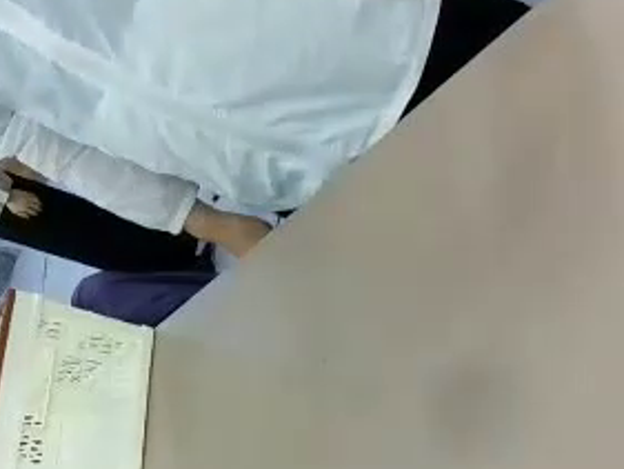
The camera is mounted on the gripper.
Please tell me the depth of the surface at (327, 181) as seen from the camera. 78.2 cm.
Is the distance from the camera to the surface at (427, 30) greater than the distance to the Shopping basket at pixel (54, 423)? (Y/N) N.
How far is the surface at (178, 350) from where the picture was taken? 96.0 cm.
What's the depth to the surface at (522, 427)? 47.4 cm.
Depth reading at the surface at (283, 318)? 77.1 cm.
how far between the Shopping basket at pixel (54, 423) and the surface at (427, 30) 61.6 cm.
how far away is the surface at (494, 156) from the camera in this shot 58.2 cm.
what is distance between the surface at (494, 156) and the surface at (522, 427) 20.5 cm.
